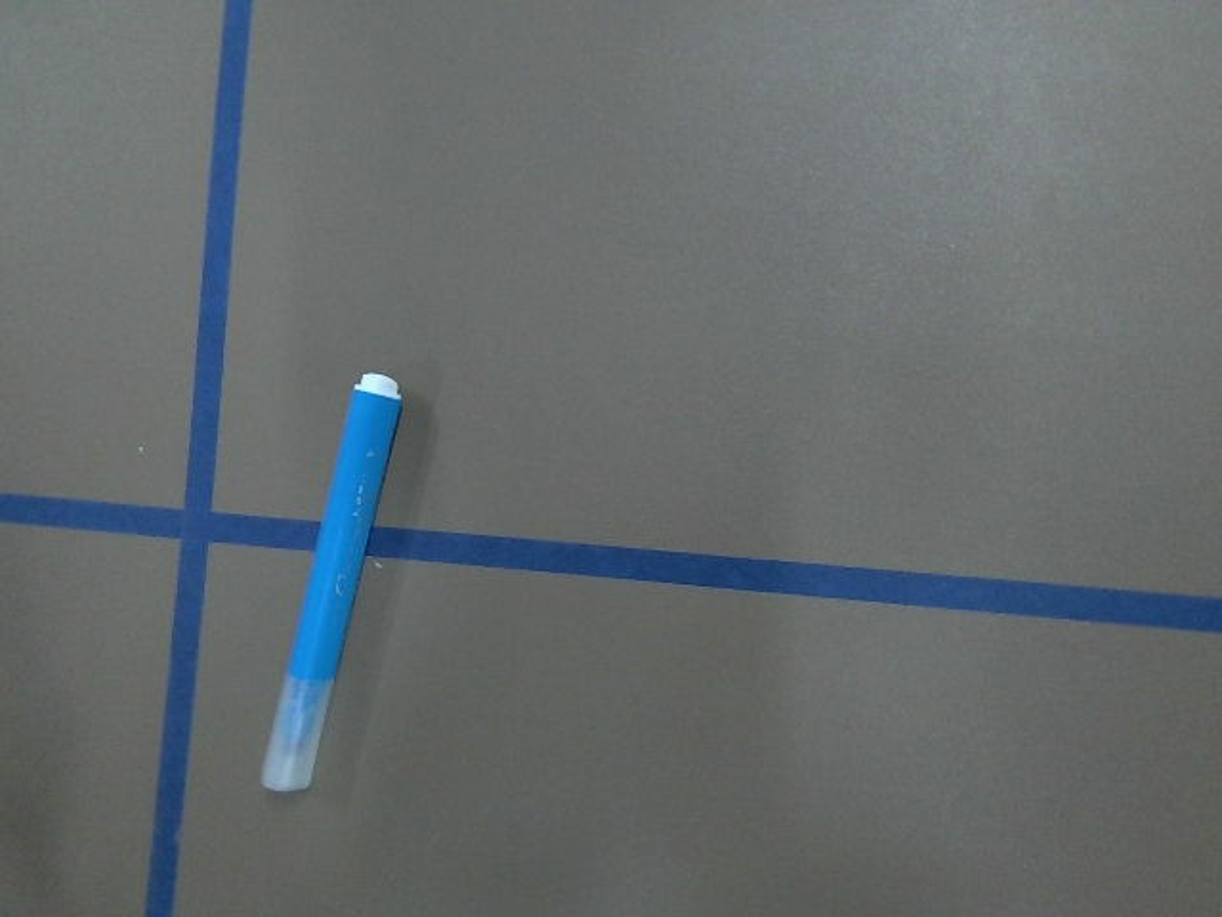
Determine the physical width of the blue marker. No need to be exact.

About 14 mm.

